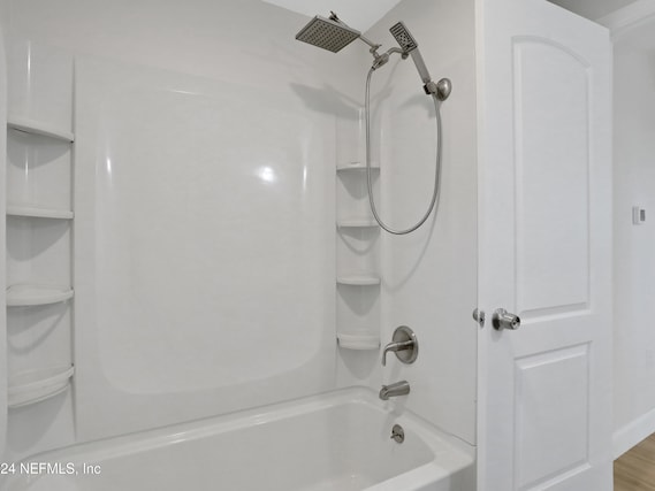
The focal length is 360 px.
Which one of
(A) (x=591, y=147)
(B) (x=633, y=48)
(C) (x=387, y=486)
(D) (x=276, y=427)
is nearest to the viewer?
(C) (x=387, y=486)

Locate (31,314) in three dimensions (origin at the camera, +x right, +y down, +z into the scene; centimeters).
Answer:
(-102, 24, 129)

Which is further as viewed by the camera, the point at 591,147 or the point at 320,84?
the point at 320,84

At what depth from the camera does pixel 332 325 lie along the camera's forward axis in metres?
1.82

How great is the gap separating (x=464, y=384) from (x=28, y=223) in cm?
167

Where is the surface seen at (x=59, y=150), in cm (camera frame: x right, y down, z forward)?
(-96, -34, 134)

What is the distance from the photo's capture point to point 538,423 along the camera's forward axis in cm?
122

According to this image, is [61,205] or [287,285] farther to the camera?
[287,285]

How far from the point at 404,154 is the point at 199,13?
1079mm

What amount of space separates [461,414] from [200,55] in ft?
5.96

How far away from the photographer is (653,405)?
2.18 meters

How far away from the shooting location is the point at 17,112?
1.26m

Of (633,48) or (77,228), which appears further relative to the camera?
(633,48)

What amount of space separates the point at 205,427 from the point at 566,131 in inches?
72.3

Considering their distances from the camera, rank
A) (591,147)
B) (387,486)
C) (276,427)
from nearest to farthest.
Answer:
(387,486) < (591,147) < (276,427)

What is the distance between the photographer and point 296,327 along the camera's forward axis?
1743mm

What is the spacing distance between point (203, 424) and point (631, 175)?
2.52 m

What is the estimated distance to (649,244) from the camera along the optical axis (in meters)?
2.04

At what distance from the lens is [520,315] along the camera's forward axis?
3.91ft

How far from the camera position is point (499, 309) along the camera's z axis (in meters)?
1.13

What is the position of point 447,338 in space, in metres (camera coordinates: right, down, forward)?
(0.48, 0.37, 1.42)

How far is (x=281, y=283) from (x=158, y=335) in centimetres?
55

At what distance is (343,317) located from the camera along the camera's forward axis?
1879mm
